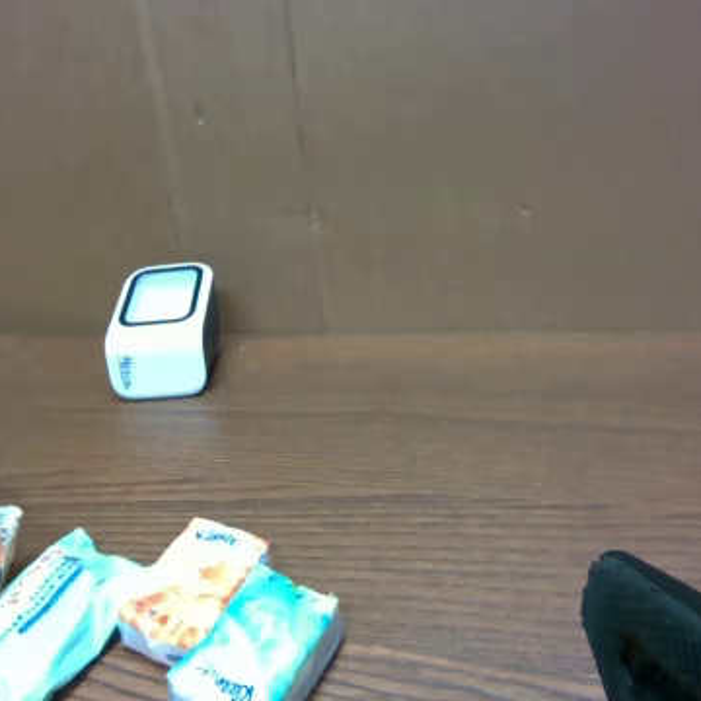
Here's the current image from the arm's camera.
What's the along-axis gap between the gripper tips and the teal pack at x=259, y=661, in millimeters? Use a full sentence.
Answer:
Counting only the direction the gripper points, the teal pack at x=259, y=661 is ahead of the jaw tips by 119 millimeters.
Teleop question: on the wrist feed, do I drive up or down to aim at the teal pack at x=259, y=661? Use a full sentence.
Answer:
Per the wrist feed, pointing the jaws at the teal pack at x=259, y=661 needs a move down.
how much to nudge the hand left or right for the teal pack at x=259, y=661
Use millimeters. Use a full sentence.
Answer:
The arm's lateral step to align the jaws with the teal pack at x=259, y=661 is 12 millimeters to the left.
